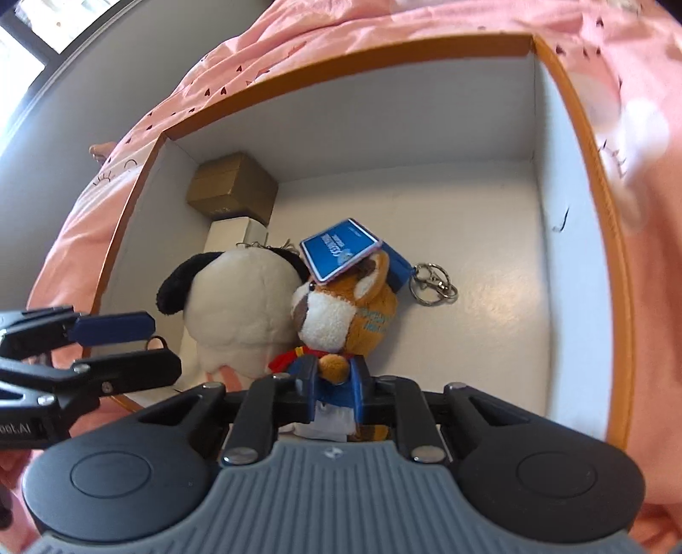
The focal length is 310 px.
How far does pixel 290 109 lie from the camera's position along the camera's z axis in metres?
0.20

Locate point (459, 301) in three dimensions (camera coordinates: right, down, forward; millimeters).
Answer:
(79, 10, 193)

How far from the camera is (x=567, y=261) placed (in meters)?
0.13

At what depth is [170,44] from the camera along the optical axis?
3.304 feet

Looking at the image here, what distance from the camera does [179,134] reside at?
229mm

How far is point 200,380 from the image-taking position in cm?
22.0

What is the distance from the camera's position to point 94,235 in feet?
0.89

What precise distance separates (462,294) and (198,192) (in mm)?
228

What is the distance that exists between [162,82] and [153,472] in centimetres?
158.4

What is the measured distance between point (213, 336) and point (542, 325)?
0.20 meters

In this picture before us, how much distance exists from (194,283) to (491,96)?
215mm

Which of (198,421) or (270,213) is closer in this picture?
(198,421)

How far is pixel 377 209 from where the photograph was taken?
0.24 meters

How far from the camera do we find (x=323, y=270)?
0.545 ft

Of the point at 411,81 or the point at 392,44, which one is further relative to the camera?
the point at 411,81

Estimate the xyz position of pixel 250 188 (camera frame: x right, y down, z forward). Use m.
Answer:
(-0.073, -0.084, 0.259)

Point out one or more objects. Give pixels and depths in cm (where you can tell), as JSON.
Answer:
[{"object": "fox plush", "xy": [345, 315], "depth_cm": 15.9}, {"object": "key ring", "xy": [433, 284]}]

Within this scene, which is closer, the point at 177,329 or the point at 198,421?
the point at 198,421
